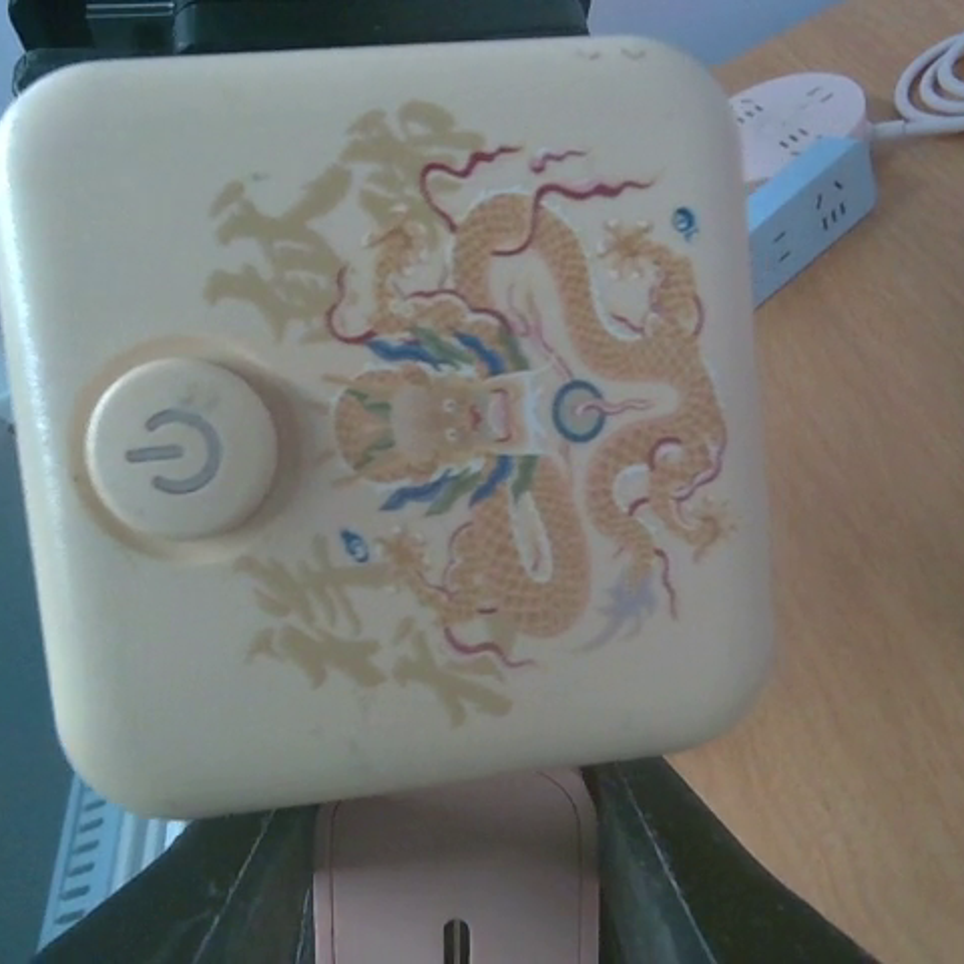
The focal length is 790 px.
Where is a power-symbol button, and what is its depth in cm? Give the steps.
Location: (181, 436)
Edge pixels: (87, 449), (276, 449)
Apparent span = 276 - 87 = 189 px
Real span: about 1.3 cm
Depth = focal length * real span / apparent span = 790 * 1.3 / 189 = 5.4 cm
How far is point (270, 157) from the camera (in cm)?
5.5
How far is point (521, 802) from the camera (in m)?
0.08
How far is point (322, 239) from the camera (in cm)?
5.6
